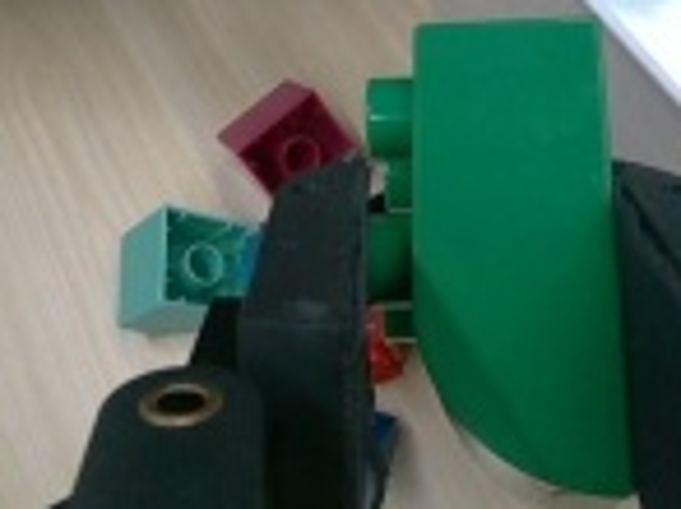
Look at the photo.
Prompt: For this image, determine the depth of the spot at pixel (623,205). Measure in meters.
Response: 0.10m.

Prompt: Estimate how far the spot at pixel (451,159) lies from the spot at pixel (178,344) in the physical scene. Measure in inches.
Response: 9in.

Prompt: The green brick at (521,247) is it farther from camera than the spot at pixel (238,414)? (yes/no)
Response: Yes.

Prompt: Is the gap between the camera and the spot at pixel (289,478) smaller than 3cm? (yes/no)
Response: No.

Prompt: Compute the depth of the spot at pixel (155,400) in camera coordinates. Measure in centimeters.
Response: 7cm.

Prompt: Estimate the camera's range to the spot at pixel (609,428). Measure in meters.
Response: 0.09m.

